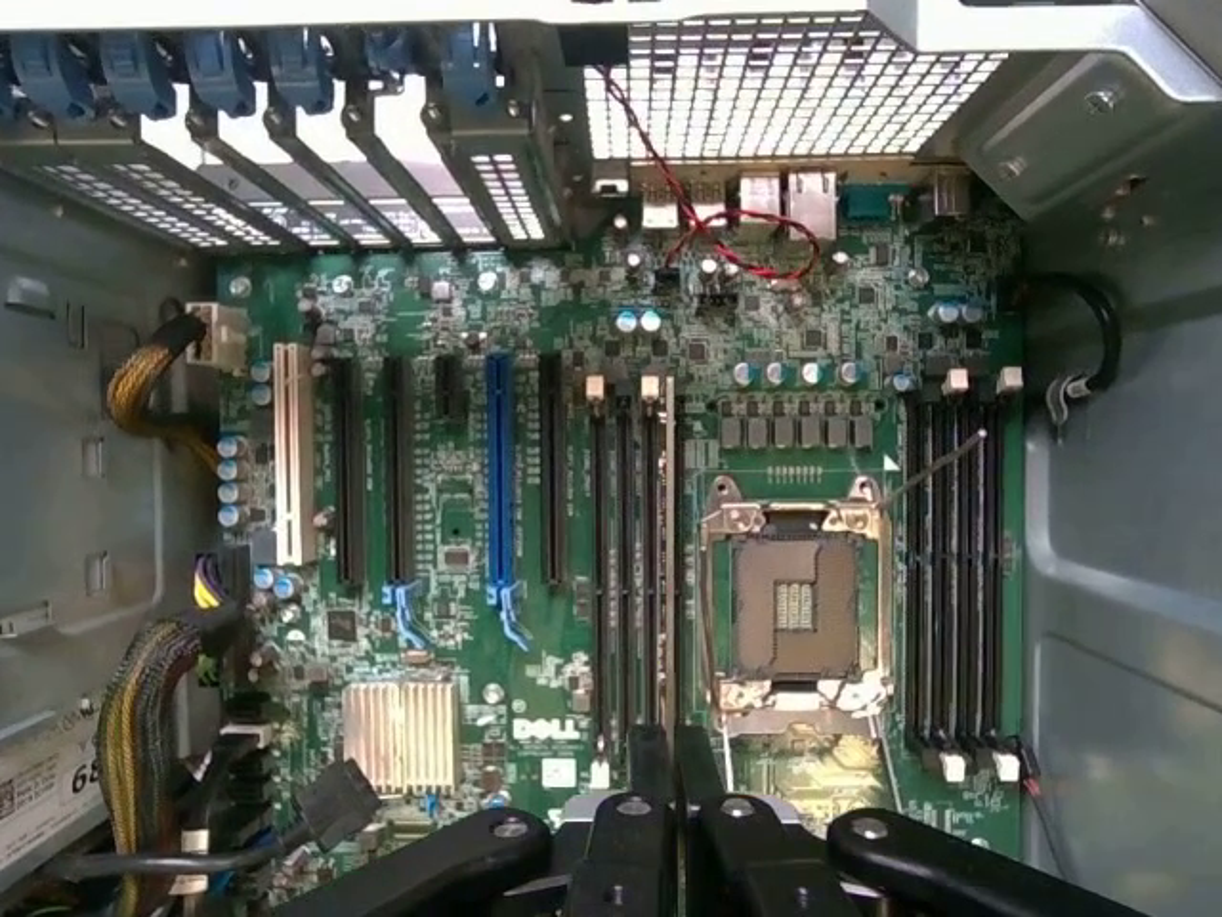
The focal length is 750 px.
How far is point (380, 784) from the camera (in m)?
0.299
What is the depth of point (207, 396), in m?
0.300
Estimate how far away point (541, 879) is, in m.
0.091
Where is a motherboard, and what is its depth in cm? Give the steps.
Pixel: (554, 501)
Opposite edges: (255, 572), (1020, 528)
Span in pixels = sqrt((1020 - 255)^2 + (572 - 528)^2) = 766 px
True span: about 30.4 cm
Depth = focal length * true span / span in pixels = 750 * 30.4 / 766 = 29.8 cm
